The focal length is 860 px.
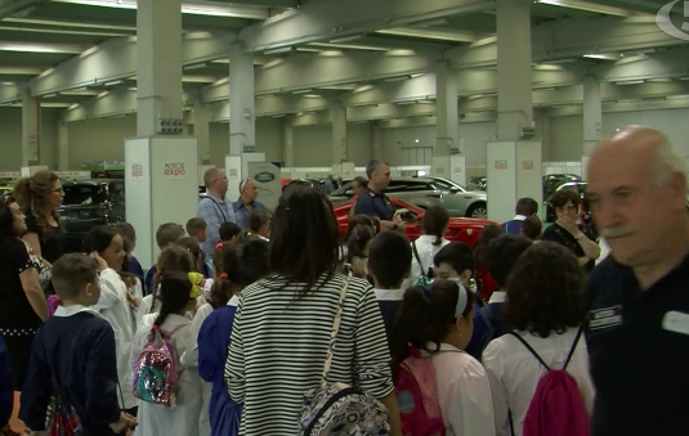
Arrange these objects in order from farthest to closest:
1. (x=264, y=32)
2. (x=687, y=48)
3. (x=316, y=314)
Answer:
1. (x=687, y=48)
2. (x=264, y=32)
3. (x=316, y=314)

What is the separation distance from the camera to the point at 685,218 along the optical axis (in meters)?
1.94

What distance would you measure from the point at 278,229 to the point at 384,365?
0.60 m

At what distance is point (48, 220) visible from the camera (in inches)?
251

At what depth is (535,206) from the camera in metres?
8.02

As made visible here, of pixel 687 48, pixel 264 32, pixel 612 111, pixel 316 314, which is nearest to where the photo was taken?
pixel 316 314

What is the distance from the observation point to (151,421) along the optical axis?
184 inches

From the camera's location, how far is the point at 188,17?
2202 cm

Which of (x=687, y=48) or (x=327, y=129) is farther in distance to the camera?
(x=327, y=129)

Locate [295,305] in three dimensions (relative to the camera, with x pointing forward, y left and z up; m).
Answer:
(2.91, 0.17, -0.30)

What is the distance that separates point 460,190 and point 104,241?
19.8m

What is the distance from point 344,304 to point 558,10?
72.6 feet

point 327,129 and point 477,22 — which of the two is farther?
point 327,129

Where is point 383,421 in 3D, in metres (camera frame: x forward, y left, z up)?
(2.77, -0.12, -0.65)

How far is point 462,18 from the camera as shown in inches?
945

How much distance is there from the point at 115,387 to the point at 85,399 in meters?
0.14

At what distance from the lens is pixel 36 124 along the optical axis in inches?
1388

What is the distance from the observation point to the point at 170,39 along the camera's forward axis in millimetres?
14884

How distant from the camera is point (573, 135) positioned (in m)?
47.1

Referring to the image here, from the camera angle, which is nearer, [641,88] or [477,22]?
[477,22]

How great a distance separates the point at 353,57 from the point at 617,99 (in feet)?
51.1

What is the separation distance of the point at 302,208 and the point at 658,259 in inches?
54.3

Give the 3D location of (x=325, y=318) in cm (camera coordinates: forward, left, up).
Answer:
(287, 6, -33)
